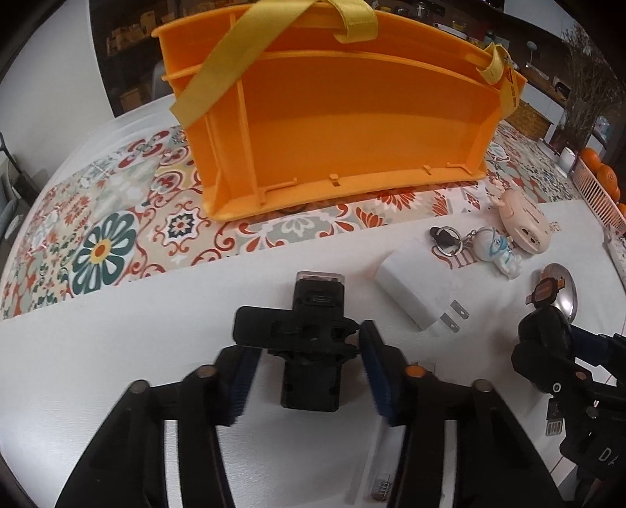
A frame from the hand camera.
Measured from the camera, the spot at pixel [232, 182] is 15.1cm away.
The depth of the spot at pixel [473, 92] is 12.0cm.
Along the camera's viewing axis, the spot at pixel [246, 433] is 9.9cm out.
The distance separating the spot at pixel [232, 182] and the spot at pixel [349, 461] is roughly 18.3cm.
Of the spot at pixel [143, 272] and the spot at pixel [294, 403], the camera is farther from the spot at pixel [143, 272].
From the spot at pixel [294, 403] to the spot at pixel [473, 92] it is 24.6cm.
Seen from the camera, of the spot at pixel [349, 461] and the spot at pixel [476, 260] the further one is the spot at pixel [476, 260].
